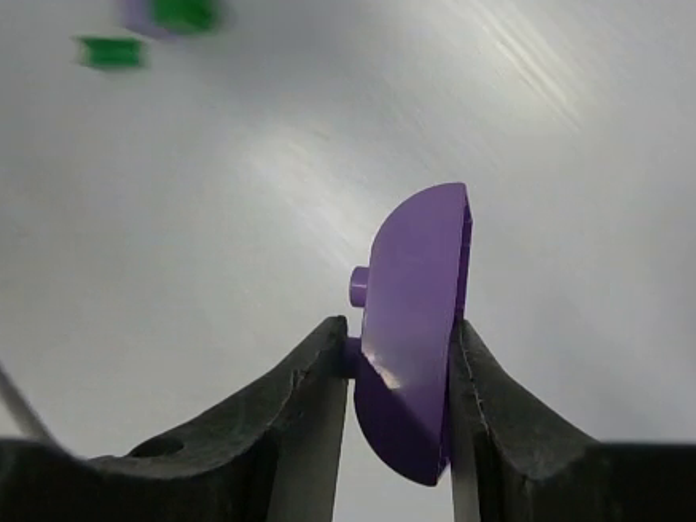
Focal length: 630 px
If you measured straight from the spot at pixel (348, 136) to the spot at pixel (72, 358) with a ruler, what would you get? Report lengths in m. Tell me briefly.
About 0.243 m apart.
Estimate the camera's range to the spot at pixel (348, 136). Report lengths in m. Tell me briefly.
Depth: 0.349 m.
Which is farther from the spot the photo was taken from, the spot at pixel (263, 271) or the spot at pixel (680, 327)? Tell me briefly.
the spot at pixel (263, 271)
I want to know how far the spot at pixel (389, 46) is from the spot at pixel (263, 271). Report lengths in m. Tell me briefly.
0.147 m
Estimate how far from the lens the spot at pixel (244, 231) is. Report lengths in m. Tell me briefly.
It's 0.379 m away.
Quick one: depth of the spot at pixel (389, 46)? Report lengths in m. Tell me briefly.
Estimated at 0.336 m.
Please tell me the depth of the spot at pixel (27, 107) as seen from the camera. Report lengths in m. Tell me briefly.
Looks like 0.435 m.
